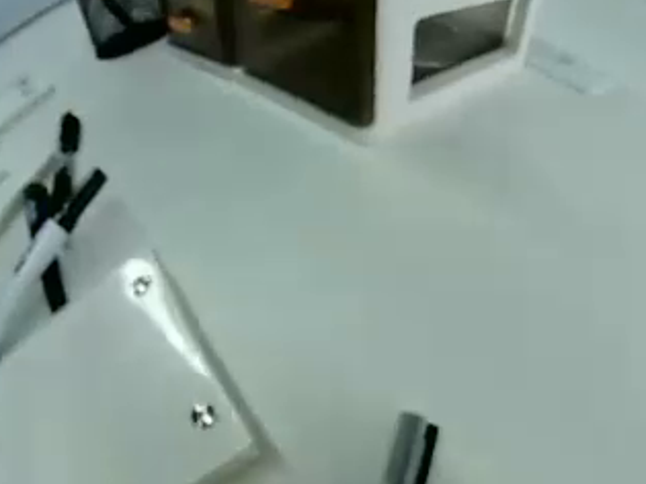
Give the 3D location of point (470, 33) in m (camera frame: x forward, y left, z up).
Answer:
(0.235, -0.083, 0.132)

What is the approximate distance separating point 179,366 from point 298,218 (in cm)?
8.2

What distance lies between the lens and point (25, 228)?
213 millimetres

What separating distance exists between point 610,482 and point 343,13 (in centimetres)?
21.3

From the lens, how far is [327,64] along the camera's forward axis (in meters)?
0.203

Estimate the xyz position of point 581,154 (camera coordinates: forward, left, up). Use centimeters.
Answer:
(20.8, -13.9, 5.6)

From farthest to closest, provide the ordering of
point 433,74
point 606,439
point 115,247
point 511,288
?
point 433,74
point 115,247
point 511,288
point 606,439

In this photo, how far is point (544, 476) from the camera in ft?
0.362

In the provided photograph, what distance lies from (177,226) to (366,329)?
3.97 inches

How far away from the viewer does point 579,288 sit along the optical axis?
0.506 ft

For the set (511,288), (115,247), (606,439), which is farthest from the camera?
(115,247)

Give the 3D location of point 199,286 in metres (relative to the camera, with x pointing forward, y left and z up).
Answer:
(0.171, 0.050, -0.016)

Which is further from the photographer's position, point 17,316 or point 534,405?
point 17,316

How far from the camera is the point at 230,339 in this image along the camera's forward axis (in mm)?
154

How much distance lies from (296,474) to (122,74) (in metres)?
0.335

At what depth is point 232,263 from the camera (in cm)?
17.7

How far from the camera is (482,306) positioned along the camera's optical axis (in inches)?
6.01

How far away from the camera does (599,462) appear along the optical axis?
0.360ft

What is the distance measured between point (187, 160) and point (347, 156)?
85 mm

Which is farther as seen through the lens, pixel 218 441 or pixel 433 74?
pixel 433 74

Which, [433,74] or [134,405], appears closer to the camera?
[134,405]

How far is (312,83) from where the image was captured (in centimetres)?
22.1

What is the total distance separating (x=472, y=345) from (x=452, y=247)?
4.4 cm
